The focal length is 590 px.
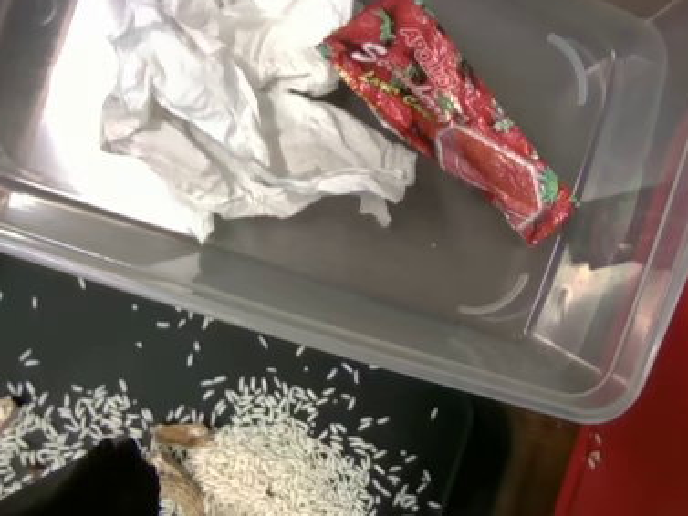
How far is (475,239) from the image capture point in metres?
0.29

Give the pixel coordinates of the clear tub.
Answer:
(657, 206)

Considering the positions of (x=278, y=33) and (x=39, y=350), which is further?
(x=39, y=350)

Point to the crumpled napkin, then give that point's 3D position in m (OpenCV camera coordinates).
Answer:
(247, 88), at (-0.038, -0.068, 0.248)

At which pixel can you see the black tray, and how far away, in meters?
(457,462), 0.290 meters

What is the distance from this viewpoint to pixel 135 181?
0.29 metres

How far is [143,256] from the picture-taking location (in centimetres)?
26.8

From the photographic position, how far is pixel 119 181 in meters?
0.29

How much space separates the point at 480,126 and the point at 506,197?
0.04 meters

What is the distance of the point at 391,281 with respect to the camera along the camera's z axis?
288mm

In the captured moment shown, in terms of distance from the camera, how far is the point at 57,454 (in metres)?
0.29

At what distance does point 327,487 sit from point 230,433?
0.174ft

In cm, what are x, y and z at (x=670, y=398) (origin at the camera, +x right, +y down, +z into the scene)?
(17.0, 7.4, 28.6)

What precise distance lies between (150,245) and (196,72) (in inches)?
3.21

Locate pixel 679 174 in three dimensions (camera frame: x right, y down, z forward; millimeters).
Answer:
(117, -30, 191)

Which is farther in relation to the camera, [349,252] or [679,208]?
[349,252]

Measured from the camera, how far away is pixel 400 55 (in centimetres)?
27.2

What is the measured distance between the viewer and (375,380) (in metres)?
0.29

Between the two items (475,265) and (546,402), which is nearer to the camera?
(546,402)

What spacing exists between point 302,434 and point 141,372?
3.13 inches
